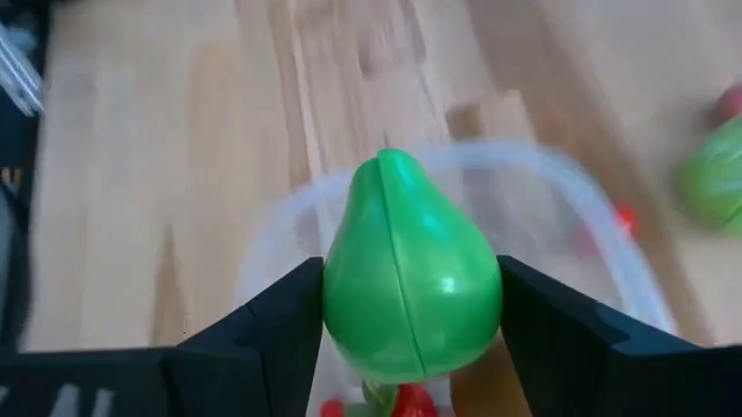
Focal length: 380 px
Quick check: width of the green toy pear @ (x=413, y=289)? ~45 millimeters
